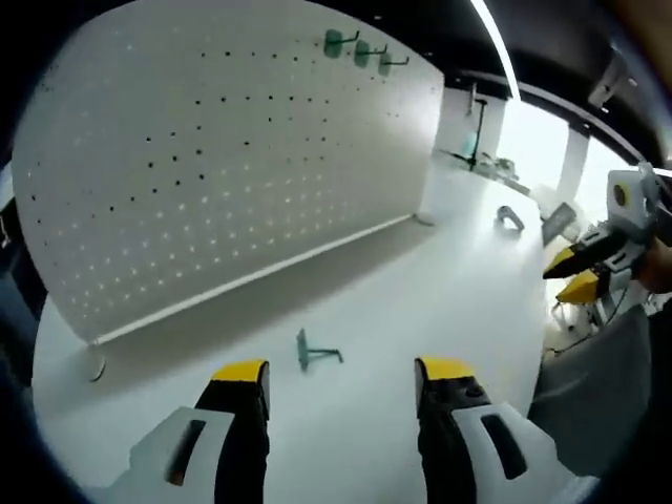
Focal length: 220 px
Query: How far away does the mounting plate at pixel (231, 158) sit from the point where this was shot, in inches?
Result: approx. 7.7 inches
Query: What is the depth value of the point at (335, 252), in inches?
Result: approx. 14.4 inches
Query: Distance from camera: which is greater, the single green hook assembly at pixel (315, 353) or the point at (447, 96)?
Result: the point at (447, 96)
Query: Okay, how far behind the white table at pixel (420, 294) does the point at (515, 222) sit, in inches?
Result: approx. 11.8 inches
